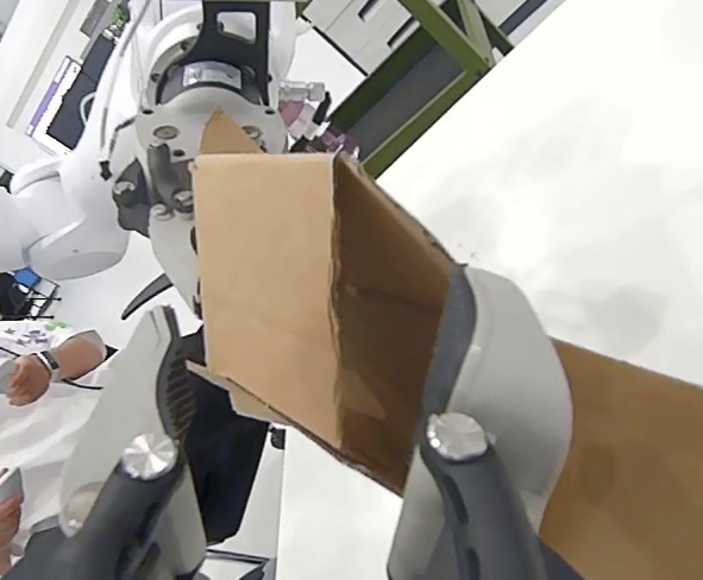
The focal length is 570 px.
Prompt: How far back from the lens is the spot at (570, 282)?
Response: Around 0.378 m

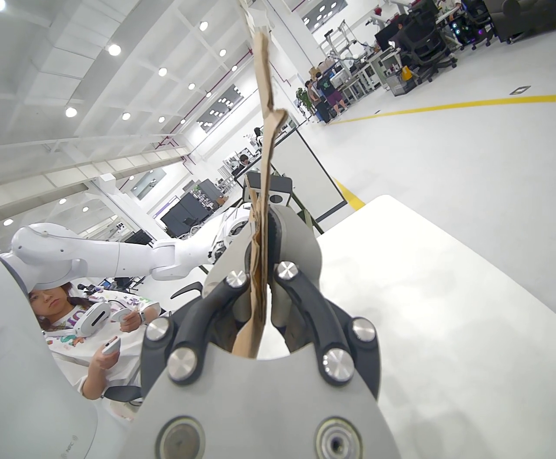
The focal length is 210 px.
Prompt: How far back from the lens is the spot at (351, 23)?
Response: Around 5.212 m

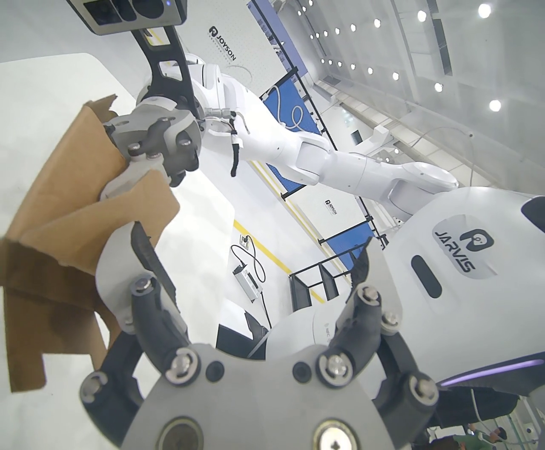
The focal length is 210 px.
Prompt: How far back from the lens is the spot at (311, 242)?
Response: Around 3.673 m

